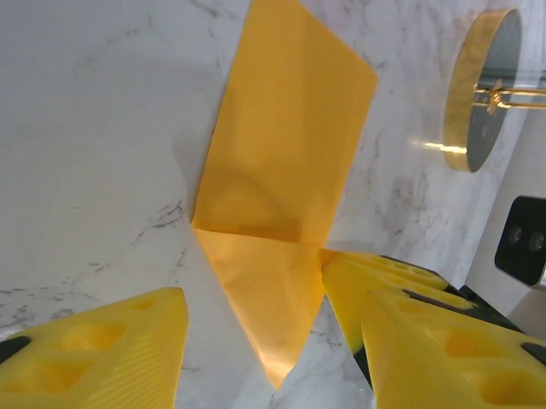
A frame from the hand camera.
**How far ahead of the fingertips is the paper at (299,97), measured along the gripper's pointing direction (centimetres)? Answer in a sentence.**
The along-axis distance from the fingertips to the paper at (299,97) works out to 8.8 cm.

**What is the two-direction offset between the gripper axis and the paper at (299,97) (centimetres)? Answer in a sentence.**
Along its own axes, the gripper should go toward the paper at (299,97) by 1.0 cm to the right and 4.0 cm up.

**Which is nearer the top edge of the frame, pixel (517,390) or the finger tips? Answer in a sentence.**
The finger tips are nearer the top of the frame than pixel (517,390).

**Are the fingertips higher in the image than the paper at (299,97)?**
No.

